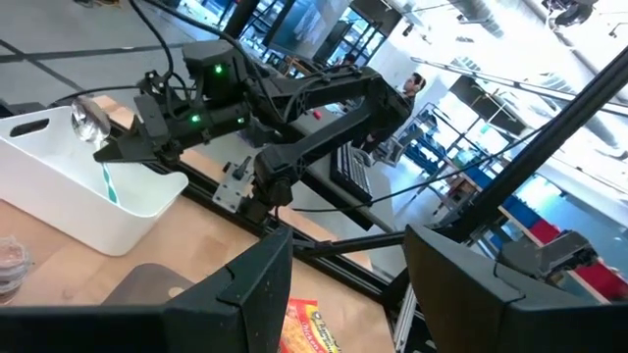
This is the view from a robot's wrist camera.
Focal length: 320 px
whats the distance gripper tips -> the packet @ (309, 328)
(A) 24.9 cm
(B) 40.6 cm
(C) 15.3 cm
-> B
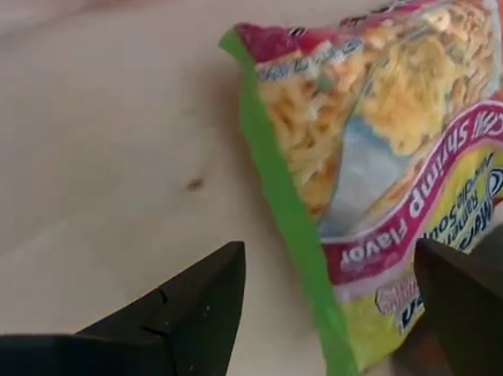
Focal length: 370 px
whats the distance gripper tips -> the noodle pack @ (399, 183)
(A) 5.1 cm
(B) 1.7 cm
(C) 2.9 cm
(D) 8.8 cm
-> C
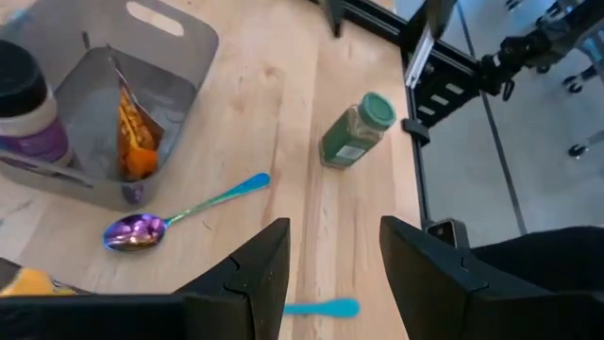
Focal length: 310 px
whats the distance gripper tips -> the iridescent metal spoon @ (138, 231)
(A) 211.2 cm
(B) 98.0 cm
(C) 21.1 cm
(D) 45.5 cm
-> C
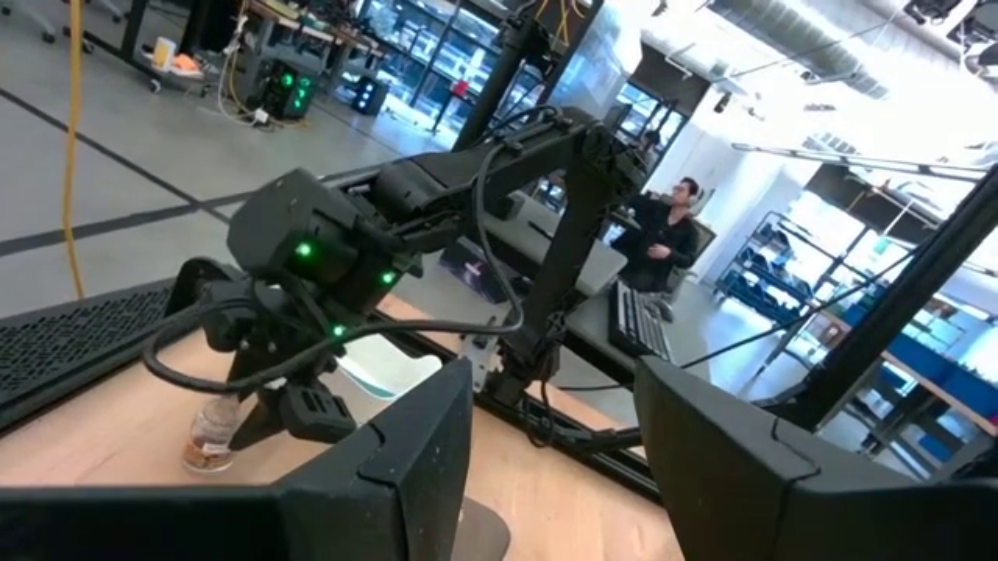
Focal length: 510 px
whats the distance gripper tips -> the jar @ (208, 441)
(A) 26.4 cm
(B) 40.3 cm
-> B
